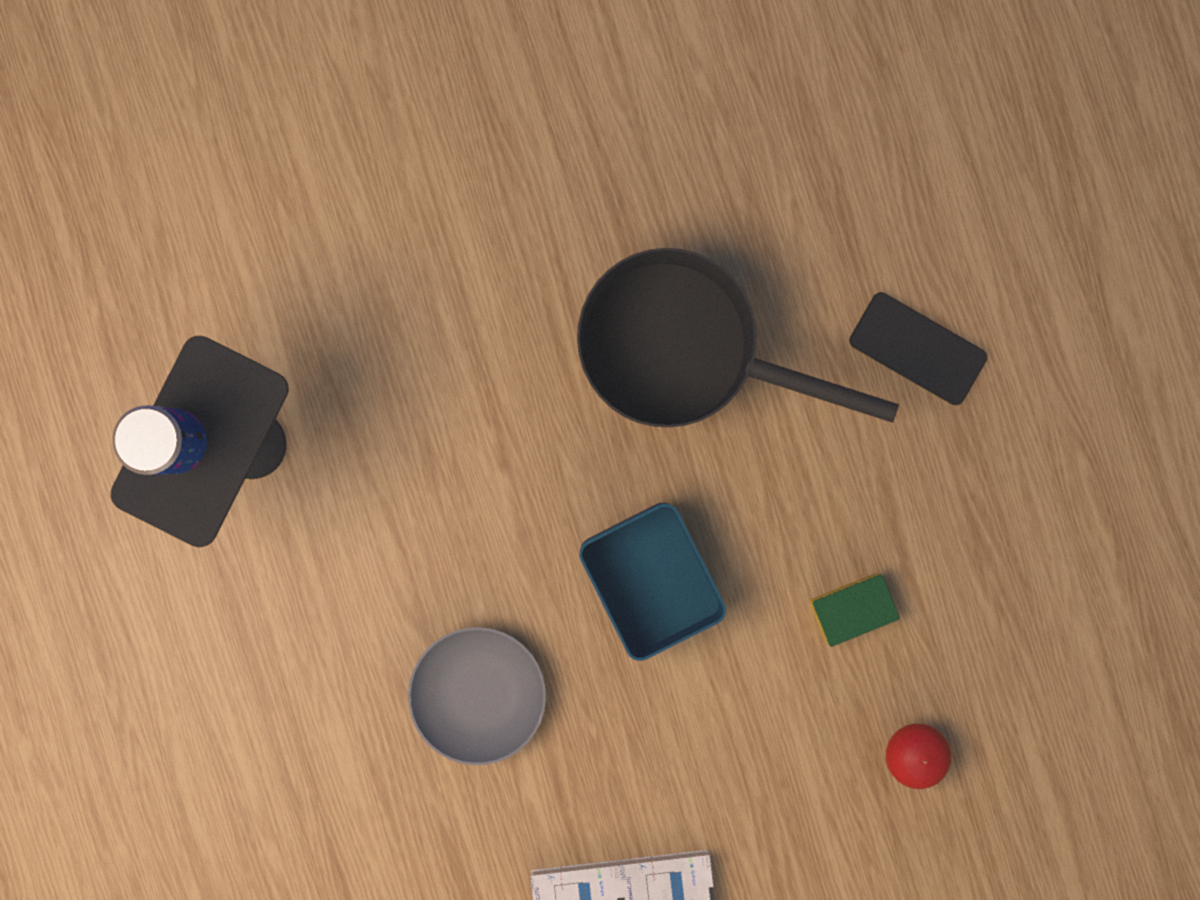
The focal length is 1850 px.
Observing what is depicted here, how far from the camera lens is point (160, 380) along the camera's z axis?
2.17 metres

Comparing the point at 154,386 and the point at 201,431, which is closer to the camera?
the point at 201,431

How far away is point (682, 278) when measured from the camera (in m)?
2.17

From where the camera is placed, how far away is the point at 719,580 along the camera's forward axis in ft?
7.11

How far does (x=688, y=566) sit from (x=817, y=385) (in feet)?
0.91

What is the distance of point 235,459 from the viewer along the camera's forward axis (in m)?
1.88

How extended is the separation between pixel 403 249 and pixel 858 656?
2.346ft

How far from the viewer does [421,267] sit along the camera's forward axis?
2.17 metres

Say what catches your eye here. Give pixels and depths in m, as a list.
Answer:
- phone (918, 348): 2.160 m
- can (159, 440): 1.758 m

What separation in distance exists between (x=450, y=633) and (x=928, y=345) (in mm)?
648

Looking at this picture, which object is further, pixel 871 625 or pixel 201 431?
pixel 871 625

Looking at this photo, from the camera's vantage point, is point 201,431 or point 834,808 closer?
point 201,431

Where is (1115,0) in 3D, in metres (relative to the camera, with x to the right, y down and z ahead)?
(0.605, -0.528, 2.172)

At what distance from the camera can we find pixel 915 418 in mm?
2168

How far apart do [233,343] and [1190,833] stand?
4.128 feet

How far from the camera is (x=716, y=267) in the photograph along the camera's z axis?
2.06 meters

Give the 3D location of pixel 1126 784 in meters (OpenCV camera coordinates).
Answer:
(0.616, 0.391, 2.164)

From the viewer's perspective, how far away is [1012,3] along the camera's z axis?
7.125 feet
